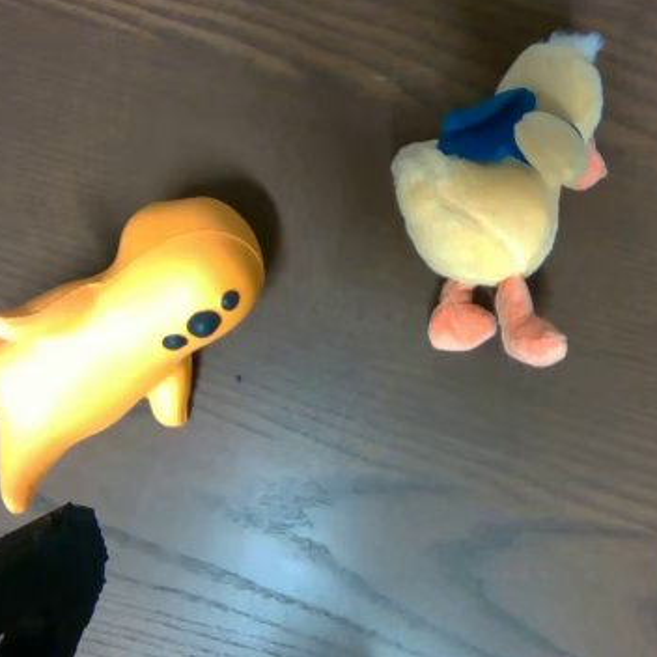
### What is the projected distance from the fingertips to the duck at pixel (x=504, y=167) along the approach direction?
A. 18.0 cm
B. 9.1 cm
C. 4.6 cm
A. 18.0 cm

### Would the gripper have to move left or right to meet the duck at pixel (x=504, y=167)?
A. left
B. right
B. right

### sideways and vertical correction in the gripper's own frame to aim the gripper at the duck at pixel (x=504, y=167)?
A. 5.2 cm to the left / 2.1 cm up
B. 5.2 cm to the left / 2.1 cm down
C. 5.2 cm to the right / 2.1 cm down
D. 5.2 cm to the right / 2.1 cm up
D. 5.2 cm to the right / 2.1 cm up

